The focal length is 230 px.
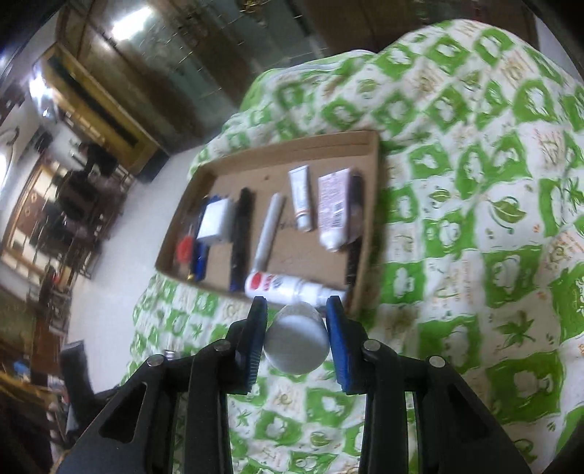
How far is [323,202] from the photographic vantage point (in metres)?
0.24

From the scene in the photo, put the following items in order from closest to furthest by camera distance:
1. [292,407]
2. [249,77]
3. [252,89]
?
[292,407]
[252,89]
[249,77]

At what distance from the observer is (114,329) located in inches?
54.02

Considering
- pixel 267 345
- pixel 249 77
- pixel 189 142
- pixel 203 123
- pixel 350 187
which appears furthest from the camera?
pixel 189 142

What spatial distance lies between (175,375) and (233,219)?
245 millimetres

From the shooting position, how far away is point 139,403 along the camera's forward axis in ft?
0.15

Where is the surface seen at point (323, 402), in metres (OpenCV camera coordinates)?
(0.026, 0.134, 0.159)

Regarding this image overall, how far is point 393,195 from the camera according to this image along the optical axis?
8.08 inches

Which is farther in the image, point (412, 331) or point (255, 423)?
point (255, 423)

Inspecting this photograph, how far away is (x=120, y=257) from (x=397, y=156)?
2.42 m

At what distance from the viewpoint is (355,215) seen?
219mm

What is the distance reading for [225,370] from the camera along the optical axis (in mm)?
67

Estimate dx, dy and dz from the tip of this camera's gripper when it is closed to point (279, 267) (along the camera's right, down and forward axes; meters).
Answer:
(-0.016, -0.015, 0.111)

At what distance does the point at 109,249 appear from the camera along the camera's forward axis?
6.673ft

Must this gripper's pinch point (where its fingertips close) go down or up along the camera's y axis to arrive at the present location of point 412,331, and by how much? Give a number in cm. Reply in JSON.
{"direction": "down", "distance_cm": 2.1}

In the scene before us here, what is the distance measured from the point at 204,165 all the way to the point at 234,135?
7.7 cm

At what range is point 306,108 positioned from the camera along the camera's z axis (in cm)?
26.0

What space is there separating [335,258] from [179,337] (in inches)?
8.99

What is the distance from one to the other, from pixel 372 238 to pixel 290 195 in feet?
0.40

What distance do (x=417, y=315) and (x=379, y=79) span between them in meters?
0.22

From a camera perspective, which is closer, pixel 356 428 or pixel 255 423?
pixel 356 428

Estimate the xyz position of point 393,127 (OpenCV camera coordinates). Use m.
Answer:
(0.103, -0.124, 0.192)

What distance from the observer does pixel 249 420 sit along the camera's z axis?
0.18 metres

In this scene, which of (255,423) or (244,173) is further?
(244,173)

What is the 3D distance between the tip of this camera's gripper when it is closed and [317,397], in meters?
0.10

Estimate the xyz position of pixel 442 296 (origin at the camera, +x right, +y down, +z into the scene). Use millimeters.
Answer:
(92, 31, 115)

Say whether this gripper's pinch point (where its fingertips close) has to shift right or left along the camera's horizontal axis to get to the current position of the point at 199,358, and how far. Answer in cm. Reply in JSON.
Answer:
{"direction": "left", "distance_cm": 3.4}
